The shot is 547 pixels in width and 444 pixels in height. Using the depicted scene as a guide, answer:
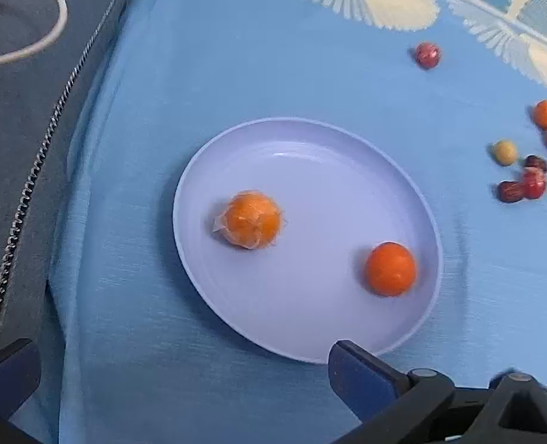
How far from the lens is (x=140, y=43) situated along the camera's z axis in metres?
0.389

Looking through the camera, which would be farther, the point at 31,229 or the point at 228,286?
the point at 228,286

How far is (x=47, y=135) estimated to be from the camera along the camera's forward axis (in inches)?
10.37

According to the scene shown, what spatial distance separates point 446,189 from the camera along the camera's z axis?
1.273ft

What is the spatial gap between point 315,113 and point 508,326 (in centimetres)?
25.2

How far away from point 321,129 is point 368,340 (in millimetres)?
170

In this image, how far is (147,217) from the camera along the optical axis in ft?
0.970

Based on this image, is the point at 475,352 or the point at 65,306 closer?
the point at 65,306

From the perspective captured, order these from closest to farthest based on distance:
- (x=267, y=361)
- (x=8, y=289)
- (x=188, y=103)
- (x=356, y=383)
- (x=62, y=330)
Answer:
1. (x=356, y=383)
2. (x=8, y=289)
3. (x=62, y=330)
4. (x=267, y=361)
5. (x=188, y=103)

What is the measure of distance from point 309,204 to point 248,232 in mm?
72

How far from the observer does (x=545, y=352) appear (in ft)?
1.048

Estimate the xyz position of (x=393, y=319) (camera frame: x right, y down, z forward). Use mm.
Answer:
(84, 65, 293)

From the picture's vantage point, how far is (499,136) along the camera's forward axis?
0.454 m

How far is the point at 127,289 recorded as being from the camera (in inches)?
10.39

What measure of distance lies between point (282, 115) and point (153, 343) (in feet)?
0.761

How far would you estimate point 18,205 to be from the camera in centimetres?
22.5

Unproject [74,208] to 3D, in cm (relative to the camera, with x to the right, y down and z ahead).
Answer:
(-12.6, -0.9, 26.2)

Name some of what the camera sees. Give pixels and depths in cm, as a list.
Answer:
- plain orange (390, 268): 29.4 cm
- blue cloth (260, 36): 45.0 cm
- wrapped orange (250, 220): 27.7 cm
- plate (295, 136): 35.3 cm
